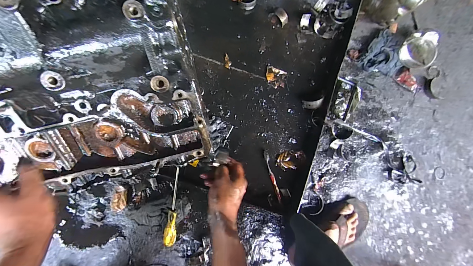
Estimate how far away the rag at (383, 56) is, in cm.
64.6
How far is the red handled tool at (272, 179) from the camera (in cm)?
59.7
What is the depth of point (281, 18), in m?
0.61
